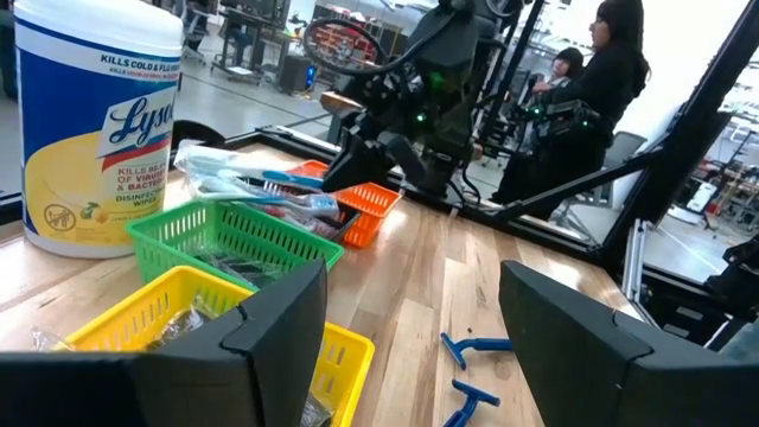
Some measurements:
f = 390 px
What lateral correction lines the TCP up with the yellow tray located at (127, 326)? 168 millimetres to the left.
vertical distance from gripper axis to the yellow tray located at (127, 326) (tool frame)? 89 millimetres down.
how far do the fingers have to go forward to get to the yellow tray located at (127, 326) 101 millimetres.
left or right of the gripper, the green tray located at (225, 225)? Left.
Along the gripper's forward direction, how far do the fingertips have left to the green tray located at (225, 225)? 282 millimetres.
